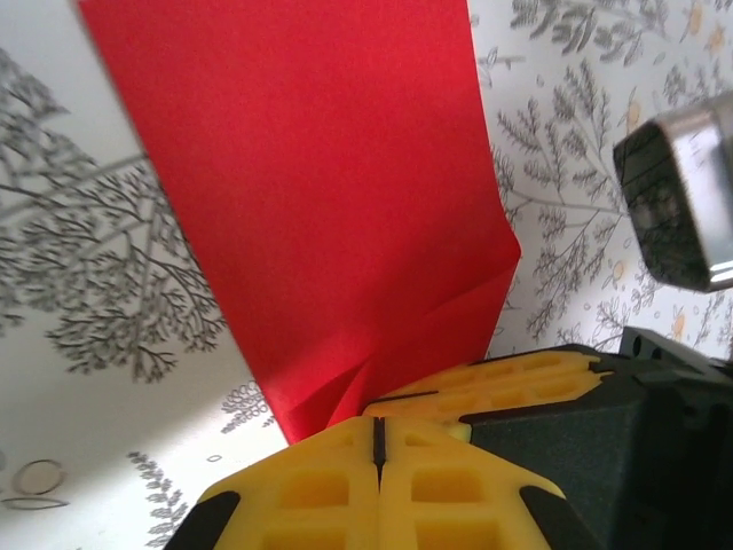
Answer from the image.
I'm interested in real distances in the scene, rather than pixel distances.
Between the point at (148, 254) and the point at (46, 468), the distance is 5 cm.
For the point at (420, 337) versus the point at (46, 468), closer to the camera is the point at (46, 468).
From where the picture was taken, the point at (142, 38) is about 8 cm away.
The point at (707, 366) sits 11 cm from the camera.
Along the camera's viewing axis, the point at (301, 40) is 10 cm out.
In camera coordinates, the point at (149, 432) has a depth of 10 cm.
